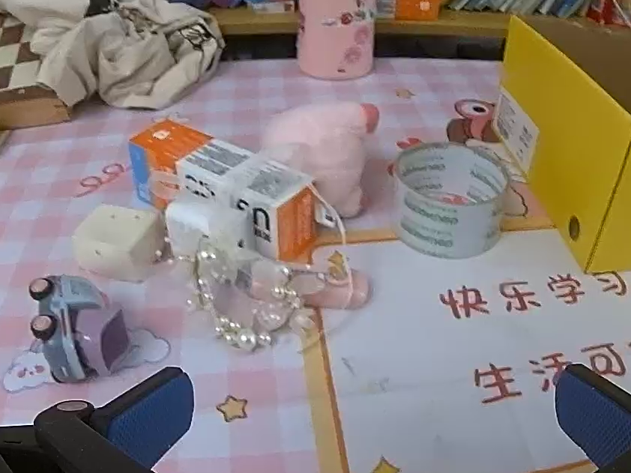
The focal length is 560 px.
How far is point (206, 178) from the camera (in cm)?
34.9
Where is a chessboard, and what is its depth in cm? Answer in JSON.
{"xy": [1, 64], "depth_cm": 47.1}
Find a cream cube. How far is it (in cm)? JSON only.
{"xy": [117, 241], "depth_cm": 32.9}
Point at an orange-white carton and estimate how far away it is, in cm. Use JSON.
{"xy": [233, 184], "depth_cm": 34.3}
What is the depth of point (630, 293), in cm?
36.5
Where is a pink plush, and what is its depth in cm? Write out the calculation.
Location: (327, 150)
Opposite edges: (261, 144), (366, 162)
Size in pixels = √((366 - 261)² + (162 - 144)²) = 107 px
True size ≈ 7.4 cm
Distance from the camera = focal length × true size / size in pixels = 560 × 7.4 / 107 = 38.7 cm
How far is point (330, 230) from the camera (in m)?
0.398
